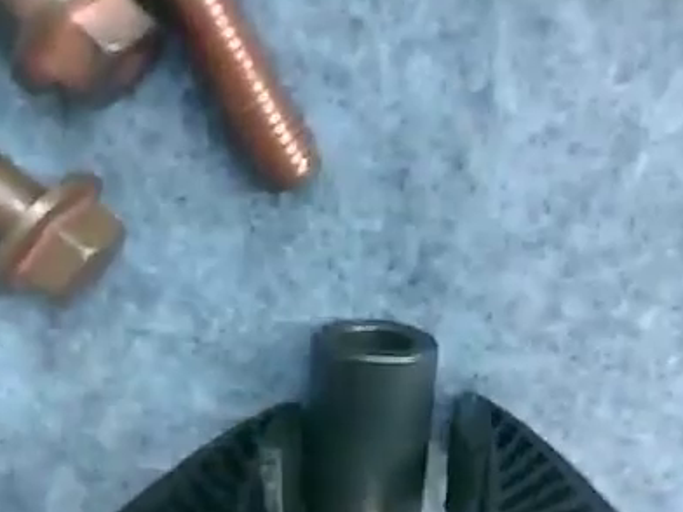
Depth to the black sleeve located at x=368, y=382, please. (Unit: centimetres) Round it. about 10 cm
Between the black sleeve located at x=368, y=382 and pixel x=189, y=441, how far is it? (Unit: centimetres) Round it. about 3 cm
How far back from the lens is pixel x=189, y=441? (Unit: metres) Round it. about 0.12 m
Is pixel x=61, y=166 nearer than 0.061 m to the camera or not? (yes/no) no
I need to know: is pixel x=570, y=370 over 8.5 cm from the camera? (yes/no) yes
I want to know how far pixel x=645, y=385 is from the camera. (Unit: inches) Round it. about 5 in
